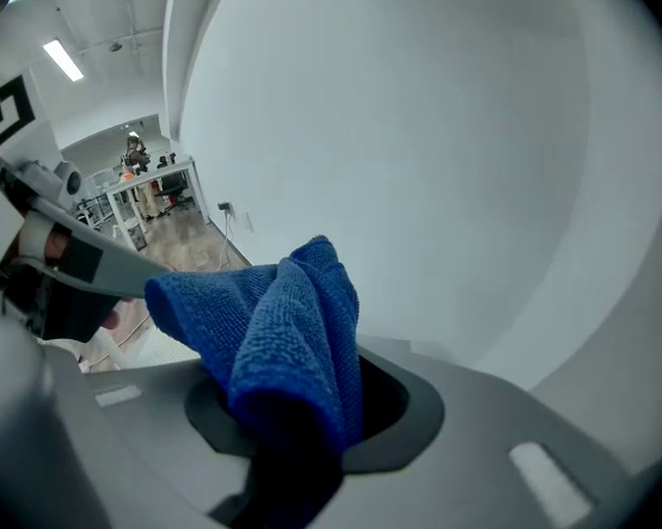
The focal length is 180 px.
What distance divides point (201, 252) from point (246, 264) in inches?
21.00

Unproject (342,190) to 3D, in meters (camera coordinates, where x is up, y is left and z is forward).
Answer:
(0.119, -0.019, 0.277)

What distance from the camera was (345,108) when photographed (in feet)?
0.659

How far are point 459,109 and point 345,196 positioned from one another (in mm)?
192

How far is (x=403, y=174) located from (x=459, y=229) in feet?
0.301

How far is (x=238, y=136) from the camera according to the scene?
0.464m

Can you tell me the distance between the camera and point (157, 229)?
176.5cm

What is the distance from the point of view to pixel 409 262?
0.804 ft

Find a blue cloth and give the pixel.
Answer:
(287, 323)

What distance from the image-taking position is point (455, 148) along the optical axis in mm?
142

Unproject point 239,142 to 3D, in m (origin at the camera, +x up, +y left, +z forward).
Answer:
(0.397, 0.297, 0.477)

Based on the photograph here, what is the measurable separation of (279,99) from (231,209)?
70.4 cm

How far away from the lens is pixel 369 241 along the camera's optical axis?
0.284 metres

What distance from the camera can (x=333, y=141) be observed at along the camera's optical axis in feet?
0.796

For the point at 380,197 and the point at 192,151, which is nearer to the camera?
the point at 380,197

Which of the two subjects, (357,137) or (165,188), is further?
(165,188)

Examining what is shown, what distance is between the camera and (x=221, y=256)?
1.161m

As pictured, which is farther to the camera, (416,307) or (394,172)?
(416,307)
